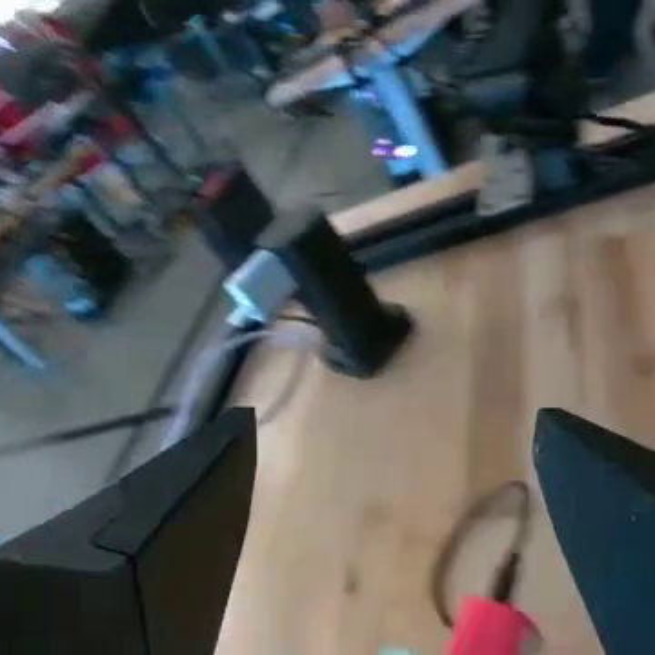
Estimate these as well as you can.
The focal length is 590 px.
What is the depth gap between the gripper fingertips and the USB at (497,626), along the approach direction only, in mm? 101
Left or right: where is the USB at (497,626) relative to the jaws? right
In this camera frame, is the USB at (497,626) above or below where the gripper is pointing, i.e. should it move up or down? down
